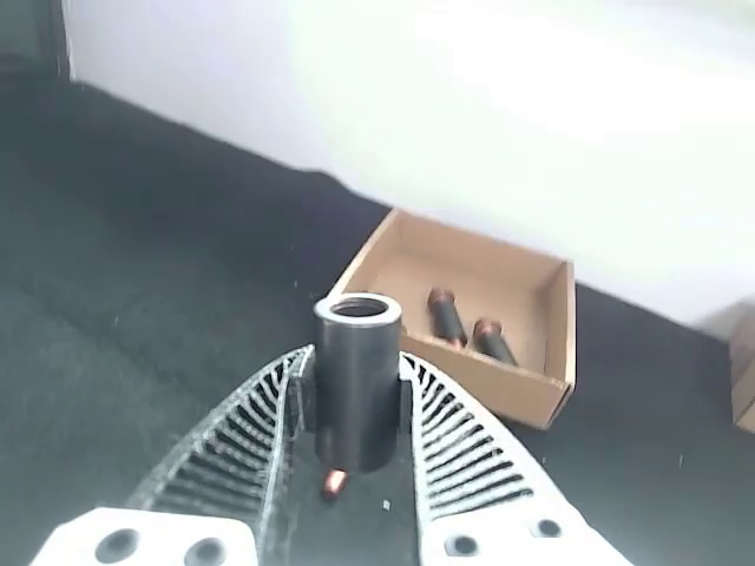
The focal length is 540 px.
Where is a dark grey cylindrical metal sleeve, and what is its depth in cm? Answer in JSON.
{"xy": [358, 395], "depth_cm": 12.2}
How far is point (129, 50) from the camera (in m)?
0.61
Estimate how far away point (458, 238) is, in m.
0.45
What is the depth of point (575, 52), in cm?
40.7
